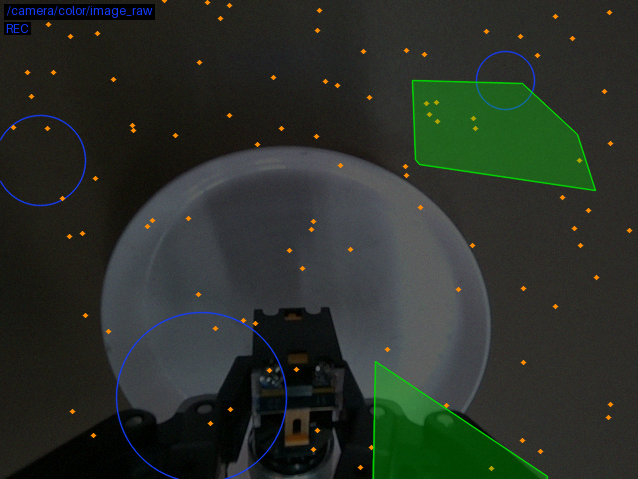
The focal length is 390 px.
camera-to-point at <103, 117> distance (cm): 17.6
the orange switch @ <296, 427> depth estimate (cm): 12.9
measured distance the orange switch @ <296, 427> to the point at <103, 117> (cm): 15.8
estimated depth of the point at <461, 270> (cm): 17.8
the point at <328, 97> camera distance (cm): 17.1
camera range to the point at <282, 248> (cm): 19.0
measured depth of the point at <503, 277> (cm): 19.4
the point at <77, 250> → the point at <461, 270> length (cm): 19.1
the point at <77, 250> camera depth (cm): 19.6
